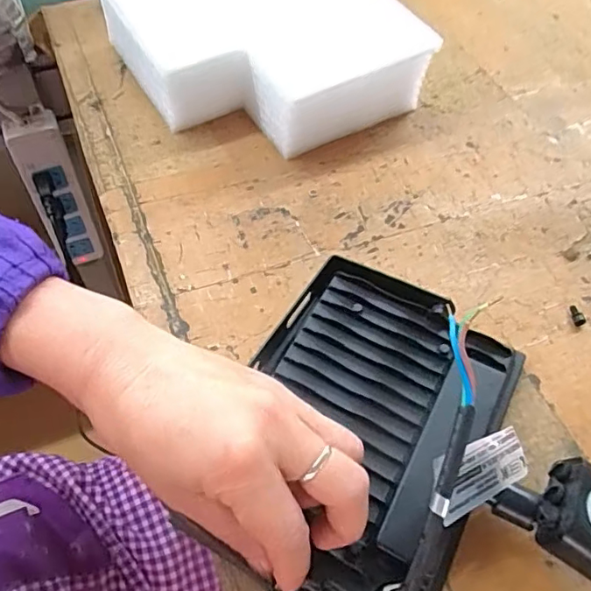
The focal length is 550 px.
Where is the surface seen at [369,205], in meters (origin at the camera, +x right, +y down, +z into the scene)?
(0.052, -0.066, 0.405)

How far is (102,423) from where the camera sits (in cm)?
22.7

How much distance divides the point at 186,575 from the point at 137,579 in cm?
3.9

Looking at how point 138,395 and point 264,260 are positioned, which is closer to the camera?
point 138,395

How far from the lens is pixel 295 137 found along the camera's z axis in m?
0.418

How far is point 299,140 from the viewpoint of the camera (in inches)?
16.58

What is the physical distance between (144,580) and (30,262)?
0.911 ft

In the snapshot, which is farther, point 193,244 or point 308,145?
point 308,145

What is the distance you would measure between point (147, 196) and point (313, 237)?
12.5cm

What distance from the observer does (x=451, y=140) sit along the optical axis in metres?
0.454

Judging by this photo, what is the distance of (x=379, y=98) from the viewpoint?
1.434ft

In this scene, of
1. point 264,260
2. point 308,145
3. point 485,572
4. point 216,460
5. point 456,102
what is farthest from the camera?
point 456,102

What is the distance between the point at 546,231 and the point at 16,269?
347 mm

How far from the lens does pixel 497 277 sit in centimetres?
38.3

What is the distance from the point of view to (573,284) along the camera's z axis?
0.383 metres

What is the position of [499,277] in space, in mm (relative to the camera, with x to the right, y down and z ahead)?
(135, -13, 383)

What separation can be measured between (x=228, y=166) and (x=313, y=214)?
0.079 meters

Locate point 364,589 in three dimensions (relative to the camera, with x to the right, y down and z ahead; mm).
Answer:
(30, 132, 253)

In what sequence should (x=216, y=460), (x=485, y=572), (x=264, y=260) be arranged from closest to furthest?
(x=216, y=460) < (x=485, y=572) < (x=264, y=260)

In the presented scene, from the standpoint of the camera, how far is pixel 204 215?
1.277 ft

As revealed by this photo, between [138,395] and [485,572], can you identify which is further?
[485,572]

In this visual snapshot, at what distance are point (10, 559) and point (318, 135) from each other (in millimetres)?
368

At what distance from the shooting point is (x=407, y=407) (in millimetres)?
303
